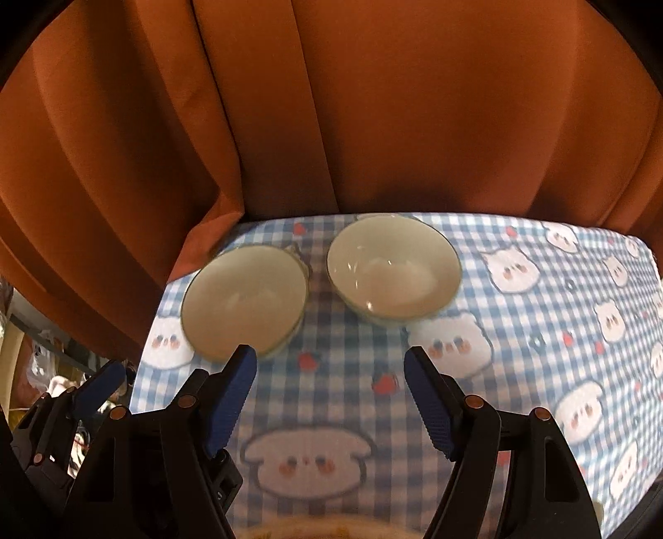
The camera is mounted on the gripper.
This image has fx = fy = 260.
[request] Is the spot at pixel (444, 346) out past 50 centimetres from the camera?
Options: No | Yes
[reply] No
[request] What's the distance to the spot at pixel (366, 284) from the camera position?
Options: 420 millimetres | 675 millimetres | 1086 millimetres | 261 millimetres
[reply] 261 millimetres
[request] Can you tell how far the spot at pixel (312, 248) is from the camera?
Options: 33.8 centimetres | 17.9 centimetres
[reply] 33.8 centimetres
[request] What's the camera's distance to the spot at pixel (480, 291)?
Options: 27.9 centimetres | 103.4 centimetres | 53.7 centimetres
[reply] 27.9 centimetres
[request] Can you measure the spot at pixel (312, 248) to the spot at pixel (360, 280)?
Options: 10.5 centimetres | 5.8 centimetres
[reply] 10.5 centimetres
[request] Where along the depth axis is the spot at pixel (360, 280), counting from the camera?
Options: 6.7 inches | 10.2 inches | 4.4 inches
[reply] 10.2 inches
